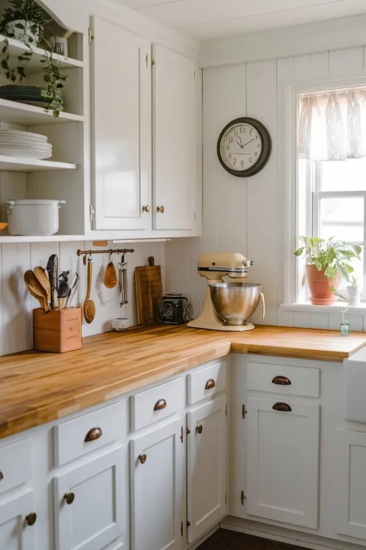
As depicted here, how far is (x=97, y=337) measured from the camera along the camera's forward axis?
126 inches

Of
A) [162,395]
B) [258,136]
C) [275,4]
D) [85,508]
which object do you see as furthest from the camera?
[258,136]

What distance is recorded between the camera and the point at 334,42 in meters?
3.29

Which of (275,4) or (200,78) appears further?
(200,78)

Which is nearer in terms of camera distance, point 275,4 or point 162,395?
point 162,395

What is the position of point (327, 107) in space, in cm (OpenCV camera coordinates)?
(74, -85, 341)

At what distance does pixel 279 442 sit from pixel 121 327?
37.9 inches

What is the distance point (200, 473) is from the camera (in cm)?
283

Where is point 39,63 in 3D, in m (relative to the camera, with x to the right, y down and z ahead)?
(-0.57, -0.84, 2.66)

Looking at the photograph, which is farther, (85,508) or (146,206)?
(146,206)

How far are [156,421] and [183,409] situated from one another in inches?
8.5

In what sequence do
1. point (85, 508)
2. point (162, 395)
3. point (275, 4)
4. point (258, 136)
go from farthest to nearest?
1. point (258, 136)
2. point (275, 4)
3. point (162, 395)
4. point (85, 508)

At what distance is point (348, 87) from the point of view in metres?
3.33

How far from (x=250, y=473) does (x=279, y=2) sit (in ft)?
6.95

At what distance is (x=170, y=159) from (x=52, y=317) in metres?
1.09

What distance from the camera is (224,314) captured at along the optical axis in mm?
3388

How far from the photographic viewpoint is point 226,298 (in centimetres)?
334

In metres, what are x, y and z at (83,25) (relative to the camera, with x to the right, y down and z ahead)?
(-0.41, -1.02, 2.75)

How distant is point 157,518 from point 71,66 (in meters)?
1.84

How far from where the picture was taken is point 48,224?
2575 mm

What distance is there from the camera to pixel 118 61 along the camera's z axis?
296cm

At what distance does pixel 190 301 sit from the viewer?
12.5 feet

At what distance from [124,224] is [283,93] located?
3.77 feet
